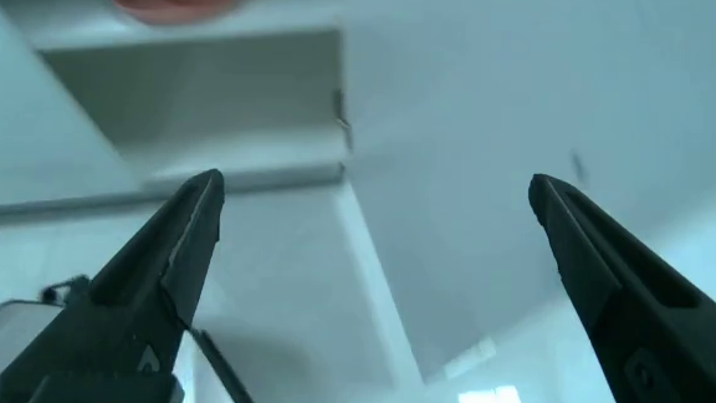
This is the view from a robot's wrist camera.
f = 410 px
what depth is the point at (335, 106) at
around 693 millimeters
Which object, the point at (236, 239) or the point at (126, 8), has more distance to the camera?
the point at (236, 239)
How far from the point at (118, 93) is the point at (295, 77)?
around 326 millimeters
